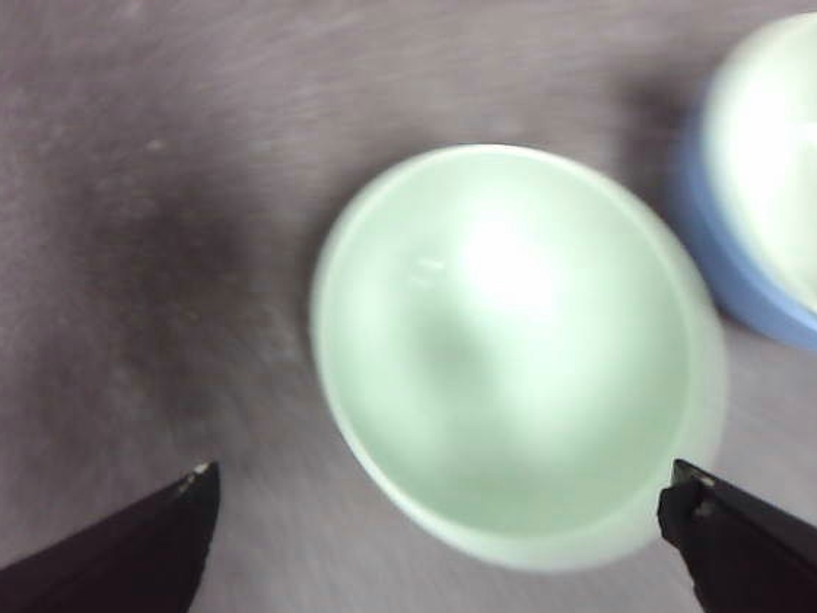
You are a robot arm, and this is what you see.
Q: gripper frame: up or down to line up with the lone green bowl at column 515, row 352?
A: down
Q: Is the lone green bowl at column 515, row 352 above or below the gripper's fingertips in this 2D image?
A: Above.
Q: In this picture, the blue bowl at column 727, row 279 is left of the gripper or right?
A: right
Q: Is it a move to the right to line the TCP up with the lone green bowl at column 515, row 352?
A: Yes.
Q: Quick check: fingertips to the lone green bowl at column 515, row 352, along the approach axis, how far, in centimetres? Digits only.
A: 13.5
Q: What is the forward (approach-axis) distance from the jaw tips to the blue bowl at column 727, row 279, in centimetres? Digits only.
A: 15.0
